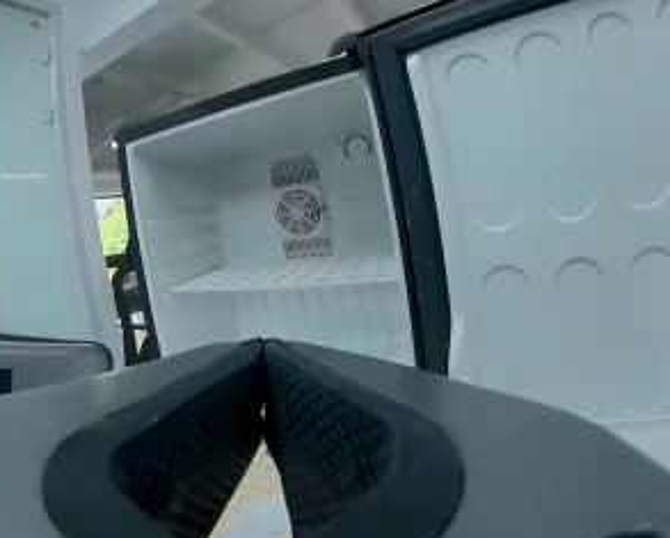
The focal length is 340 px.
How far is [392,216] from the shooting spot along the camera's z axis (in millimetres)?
372

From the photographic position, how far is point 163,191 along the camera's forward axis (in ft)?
1.654

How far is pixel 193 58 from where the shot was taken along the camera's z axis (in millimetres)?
3559

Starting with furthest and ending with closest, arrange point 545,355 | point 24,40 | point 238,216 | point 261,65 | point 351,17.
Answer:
point 261,65
point 351,17
point 24,40
point 238,216
point 545,355

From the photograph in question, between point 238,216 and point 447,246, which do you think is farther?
point 238,216

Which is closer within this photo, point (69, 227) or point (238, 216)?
point (238, 216)

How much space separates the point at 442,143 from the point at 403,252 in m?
0.108

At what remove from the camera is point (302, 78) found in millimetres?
349

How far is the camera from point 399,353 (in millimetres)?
580

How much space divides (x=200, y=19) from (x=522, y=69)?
3.927m

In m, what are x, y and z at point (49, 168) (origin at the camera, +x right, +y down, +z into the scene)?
(-1.329, -0.407, 1.230)

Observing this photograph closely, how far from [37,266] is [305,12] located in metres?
3.888

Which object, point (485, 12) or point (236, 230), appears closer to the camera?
point (485, 12)

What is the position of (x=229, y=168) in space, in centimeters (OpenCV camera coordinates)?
(-20.1, -19.0, 62.4)

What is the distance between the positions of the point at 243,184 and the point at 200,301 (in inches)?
9.13

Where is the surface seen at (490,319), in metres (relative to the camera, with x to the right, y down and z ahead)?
(0.136, 0.047, 0.310)

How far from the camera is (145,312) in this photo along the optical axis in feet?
1.631

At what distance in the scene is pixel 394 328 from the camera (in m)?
0.617

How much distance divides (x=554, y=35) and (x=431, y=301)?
24.4cm

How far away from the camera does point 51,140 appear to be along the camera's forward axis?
1.223m

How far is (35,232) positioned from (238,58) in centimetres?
376.2

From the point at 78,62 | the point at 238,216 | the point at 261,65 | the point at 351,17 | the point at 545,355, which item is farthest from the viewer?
the point at 261,65

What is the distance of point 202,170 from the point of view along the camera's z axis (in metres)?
0.604
